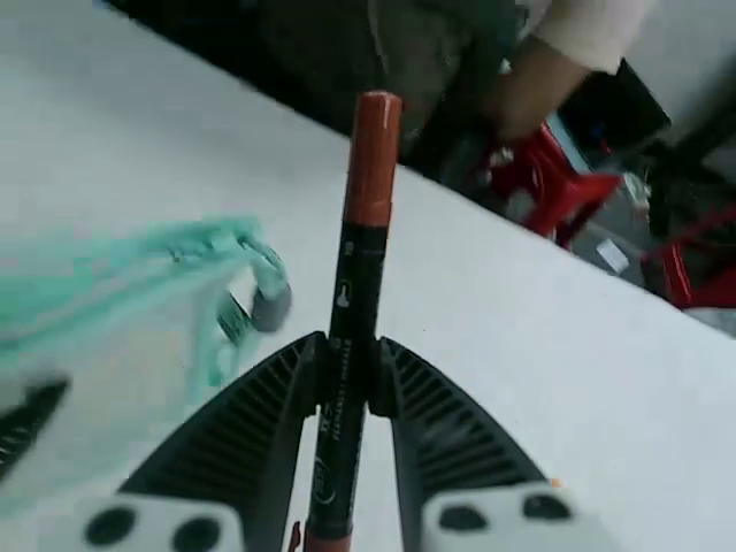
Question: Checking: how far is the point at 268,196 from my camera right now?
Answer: approx. 44.6 centimeters

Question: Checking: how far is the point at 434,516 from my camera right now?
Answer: approx. 7.9 centimeters

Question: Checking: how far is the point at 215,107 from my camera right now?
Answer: approx. 46.8 centimeters

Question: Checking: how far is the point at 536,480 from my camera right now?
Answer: approx. 8.6 centimeters

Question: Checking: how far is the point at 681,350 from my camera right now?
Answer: approx. 53.5 centimeters

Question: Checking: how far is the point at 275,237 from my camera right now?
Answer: approx. 42.8 centimeters

